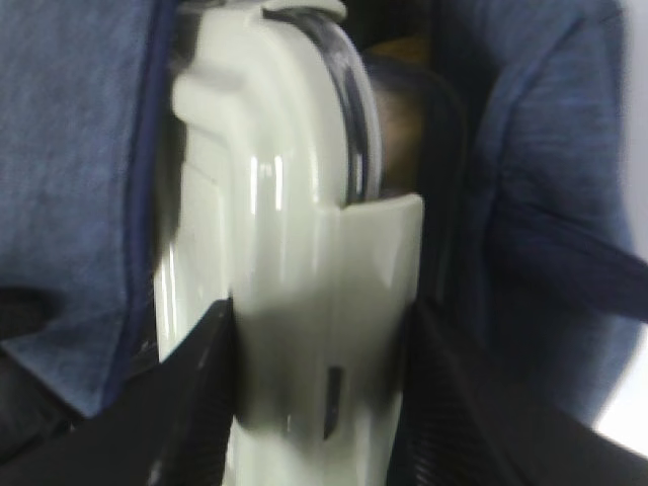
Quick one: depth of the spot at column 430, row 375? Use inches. 3.5 inches.
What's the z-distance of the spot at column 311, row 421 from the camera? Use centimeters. 9.4 centimeters.
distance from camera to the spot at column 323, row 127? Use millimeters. 84 millimeters.
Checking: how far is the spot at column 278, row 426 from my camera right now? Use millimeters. 98 millimeters.
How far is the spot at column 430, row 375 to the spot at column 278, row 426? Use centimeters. 3.2 centimeters.
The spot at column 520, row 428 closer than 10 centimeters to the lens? Yes.
